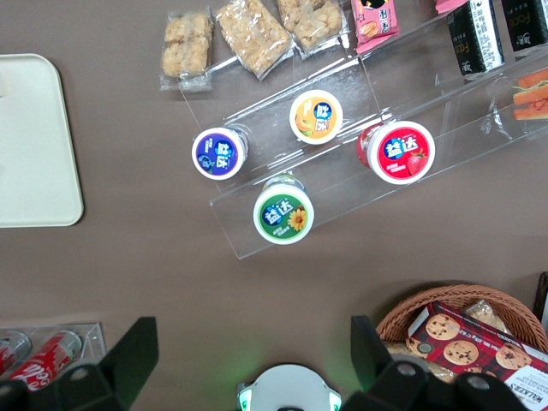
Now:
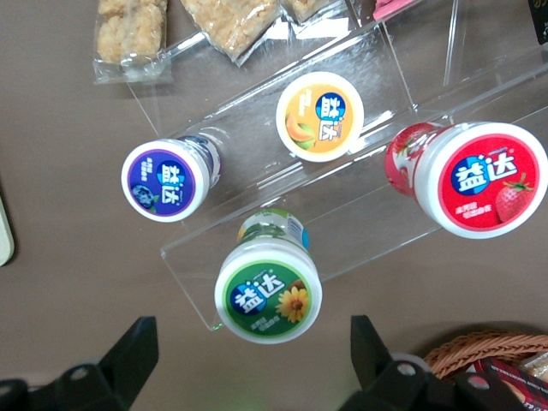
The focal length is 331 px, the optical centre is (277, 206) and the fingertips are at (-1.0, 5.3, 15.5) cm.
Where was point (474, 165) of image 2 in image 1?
[395, 143]
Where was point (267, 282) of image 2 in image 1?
[283, 206]
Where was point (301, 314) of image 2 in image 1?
[302, 226]
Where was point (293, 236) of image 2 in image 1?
[298, 187]
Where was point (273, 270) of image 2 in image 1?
[287, 198]
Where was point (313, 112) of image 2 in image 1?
[312, 113]
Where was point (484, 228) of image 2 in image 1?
[401, 177]
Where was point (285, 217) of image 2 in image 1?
[293, 178]
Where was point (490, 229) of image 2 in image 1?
[405, 179]
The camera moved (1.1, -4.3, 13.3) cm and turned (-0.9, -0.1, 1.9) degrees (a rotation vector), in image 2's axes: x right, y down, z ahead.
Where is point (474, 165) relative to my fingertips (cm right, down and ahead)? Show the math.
In image 1: (395, 143)
Lens distortion: small
With the camera's turn undone = (395, 143) rotated by (0.9, 0.1, -1.9) degrees = (394, 134)
Shift in x = 394 − 474 = -80 px
Pixels from centre = 394 − 277 = 117 px
Depth = (focal length × move right − pixels from centre × move ahead) / shift = (331 × 1.1 − 117 × 13.3) / (-80) = (364.1 − 1556.1) / (-80) = -1192 / (-80) = 14.9 cm
Right of the camera = (x − centre x) × depth / focal length = (474 − 277) × 14.9 / 331 = 8.9 cm
Down from the camera = (y − centre y) × depth / focal length = (165 − 206) × 14.9 / 331 = -1.8 cm
Offset = (right, down, depth) − fingertips = (8.9, -1.8, 14.9) − (-1.0, 5.3, 15.5) = (9.9, -7.1, -0.6) cm
Between the fingers? no
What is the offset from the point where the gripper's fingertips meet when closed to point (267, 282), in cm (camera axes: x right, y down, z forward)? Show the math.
In image 1: (283, 206)
Lens distortion: small
With the camera's turn undone = (283, 206) rotated by (0.9, 0.1, -1.9) degrees = (283, 201)
Shift in y = 201 − 282 = -81 px
Pixels from centre = 201 − 206 = -5 px
Depth = (focal length × move down − pixels from centre × move ahead) / shift = (331 × (-4.3) − (-5) × 13.3) / (-81) = (-1423.3 − (-66.5)) / (-81) = -1356.8 / (-81) = 16.8 cm
Right of the camera = (x − centre x) × depth / focal length = (267 − 277) × 16.8 / 331 = -0.5 cm
Down from the camera = (y − centre y) × depth / focal length = (282 − 206) × 16.8 / 331 = 3.9 cm
Offset = (right, down, depth) − fingertips = (-0.5, 3.9, 16.8) − (-1.0, 5.3, 15.5) = (0.5, -1.4, 1.3) cm
Between the fingers? maybe
